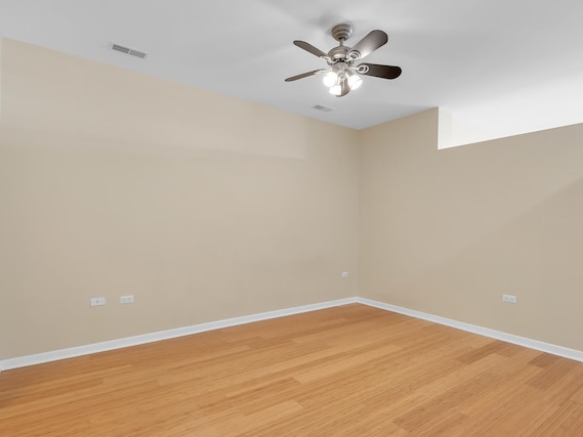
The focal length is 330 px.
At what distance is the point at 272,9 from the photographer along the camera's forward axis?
2.56m

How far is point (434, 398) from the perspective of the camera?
259 centimetres

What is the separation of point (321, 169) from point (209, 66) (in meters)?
2.35

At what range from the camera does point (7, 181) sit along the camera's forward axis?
2875 mm

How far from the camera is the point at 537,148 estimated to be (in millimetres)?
3743

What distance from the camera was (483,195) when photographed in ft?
13.7

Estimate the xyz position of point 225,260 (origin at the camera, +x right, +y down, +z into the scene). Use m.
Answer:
(-0.82, 0.53, 4.17)

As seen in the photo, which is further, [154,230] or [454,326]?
[454,326]

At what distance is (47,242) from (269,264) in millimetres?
2541

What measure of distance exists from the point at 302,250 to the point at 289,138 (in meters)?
1.64

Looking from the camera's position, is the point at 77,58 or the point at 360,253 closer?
the point at 77,58

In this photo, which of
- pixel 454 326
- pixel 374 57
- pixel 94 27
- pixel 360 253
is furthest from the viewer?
pixel 360 253

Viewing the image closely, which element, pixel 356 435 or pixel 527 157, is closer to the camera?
pixel 356 435

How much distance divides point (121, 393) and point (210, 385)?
67 centimetres

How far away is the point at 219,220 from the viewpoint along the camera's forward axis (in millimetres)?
4123

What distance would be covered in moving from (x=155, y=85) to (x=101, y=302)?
7.79 feet

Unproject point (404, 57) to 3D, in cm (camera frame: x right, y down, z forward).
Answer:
(108, -154, 325)

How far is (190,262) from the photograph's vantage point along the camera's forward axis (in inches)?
153

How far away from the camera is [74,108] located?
10.5 feet

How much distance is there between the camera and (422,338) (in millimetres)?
3904

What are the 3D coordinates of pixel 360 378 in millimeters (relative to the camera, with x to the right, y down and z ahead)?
(584, 1366, 2884)

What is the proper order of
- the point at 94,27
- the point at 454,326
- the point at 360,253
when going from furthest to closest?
1. the point at 360,253
2. the point at 454,326
3. the point at 94,27

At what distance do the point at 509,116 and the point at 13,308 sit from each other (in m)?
6.27
